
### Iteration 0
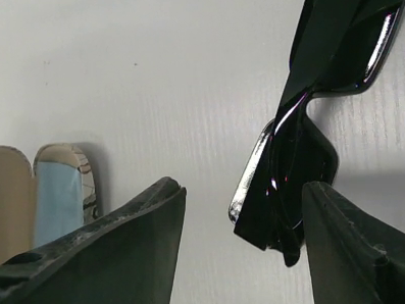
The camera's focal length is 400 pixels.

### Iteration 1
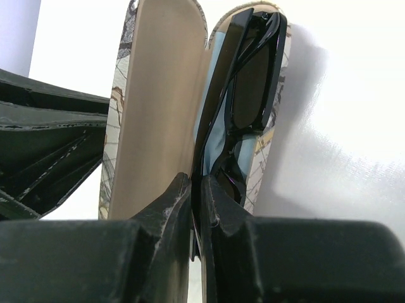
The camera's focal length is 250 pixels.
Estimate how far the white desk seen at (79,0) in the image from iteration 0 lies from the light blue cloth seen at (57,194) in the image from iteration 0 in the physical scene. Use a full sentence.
distance from the light blue cloth seen at (57,194) in the image from iteration 0 to the white desk seen at (79,0) in the image from iteration 0 is roughly 136mm
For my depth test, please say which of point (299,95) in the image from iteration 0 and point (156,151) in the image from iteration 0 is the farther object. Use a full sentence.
From the camera's viewpoint, the farther of point (299,95) in the image from iteration 0 and point (156,151) in the image from iteration 0 is point (156,151) in the image from iteration 0.
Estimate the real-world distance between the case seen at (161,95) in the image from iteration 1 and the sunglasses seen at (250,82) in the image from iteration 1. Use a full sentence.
Between the case seen at (161,95) in the image from iteration 1 and the sunglasses seen at (250,82) in the image from iteration 1, the distance is 48mm.
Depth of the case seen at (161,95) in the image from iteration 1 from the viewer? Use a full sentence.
Along the camera's viewing axis, the case seen at (161,95) in the image from iteration 1 is 136mm out.
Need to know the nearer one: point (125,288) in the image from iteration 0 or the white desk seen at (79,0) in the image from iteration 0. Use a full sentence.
Of point (125,288) in the image from iteration 0 and the white desk seen at (79,0) in the image from iteration 0, the shallower in depth is point (125,288) in the image from iteration 0.
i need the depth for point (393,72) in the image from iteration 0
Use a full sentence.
Point (393,72) in the image from iteration 0 sits 166mm from the camera.
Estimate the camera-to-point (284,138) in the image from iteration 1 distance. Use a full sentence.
The distance from the camera to point (284,138) in the image from iteration 1 is 146mm.
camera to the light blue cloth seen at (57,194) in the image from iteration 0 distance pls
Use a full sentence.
The light blue cloth seen at (57,194) in the image from iteration 0 appears at a camera distance of 279mm.
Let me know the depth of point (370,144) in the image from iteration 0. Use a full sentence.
The distance from the camera to point (370,144) in the image from iteration 0 is 175mm.
